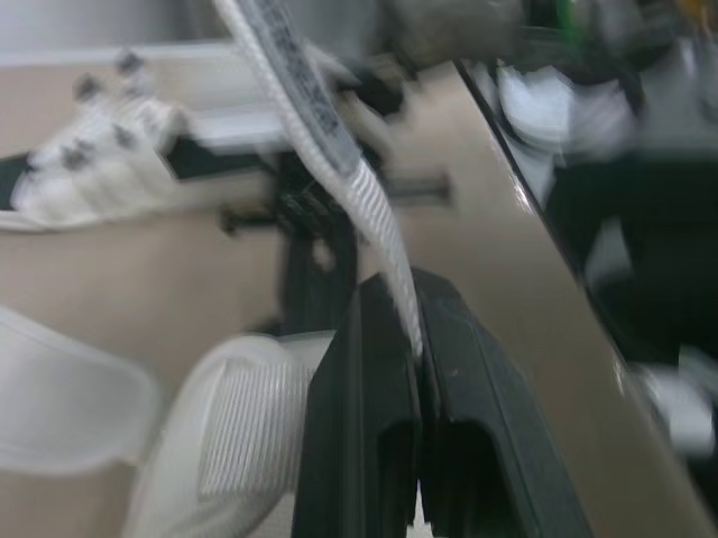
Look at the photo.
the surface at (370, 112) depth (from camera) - 211 mm
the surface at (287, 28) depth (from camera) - 59 mm
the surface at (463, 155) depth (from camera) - 397 mm
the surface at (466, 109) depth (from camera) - 468 mm
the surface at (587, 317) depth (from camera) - 241 mm
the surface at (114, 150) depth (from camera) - 292 mm
